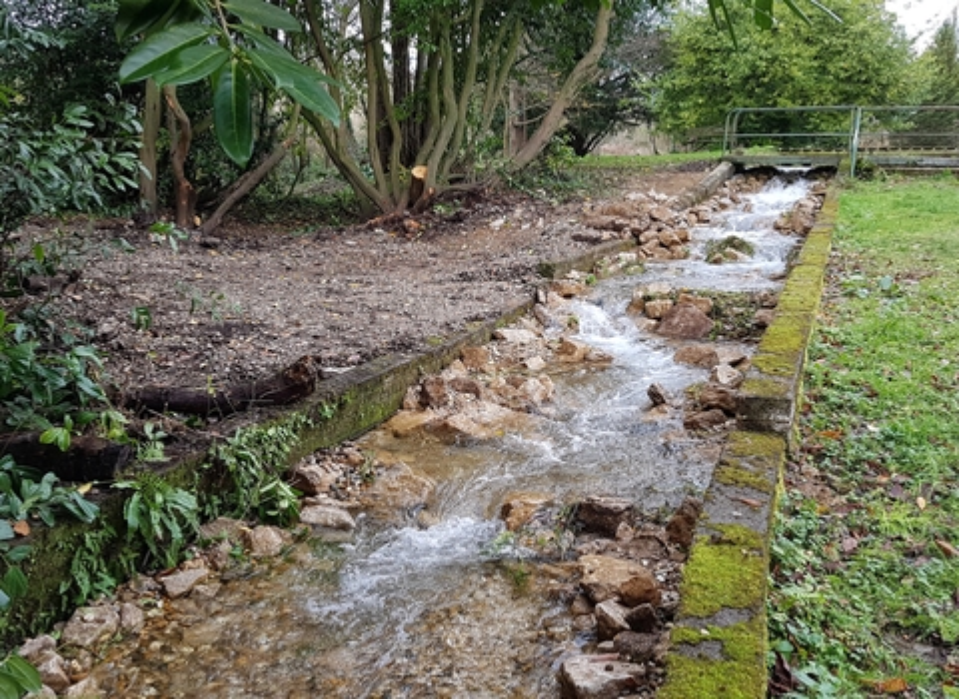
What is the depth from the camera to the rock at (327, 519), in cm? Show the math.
Edge pixels: (299, 514), (355, 523)
Real size parallel to the image plane ≈ 24.9 cm
Size in the image = √((355 - 299)² + (523 - 514)²) = 57 px
Focal length ≈ 780 px
Depth = focal length · real size / size in the image = 780 · 24.9 / 57 = 340.7 cm
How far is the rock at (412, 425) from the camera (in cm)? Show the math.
Edge pixels: (391, 434), (435, 412)
Real size parallel to the image plane ≈ 27.3 cm
Size in the image = √((435 - 391)² + (434 - 412)²) = 49 px
Depth = focal length · real size / size in the image = 780 · 27.3 / 49 = 434.6 cm
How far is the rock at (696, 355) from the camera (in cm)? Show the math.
Edge pixels: (674, 353), (719, 359)
Real size parallel to the image plane ≈ 31.8 cm
Size in the image = √((719 - 674)² + (359 - 353)²) = 45 px
Depth = focal length · real size / size in the image = 780 · 31.8 / 45 = 551.2 cm
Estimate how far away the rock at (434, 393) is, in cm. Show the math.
Edge pixels: (434, 375), (434, 408)
Real size parallel to the image plane ≈ 19.2 cm
Size in the image = 408 - 375 = 33 px
Depth = focal length · real size / size in the image = 780 · 19.2 / 33 = 453.8 cm
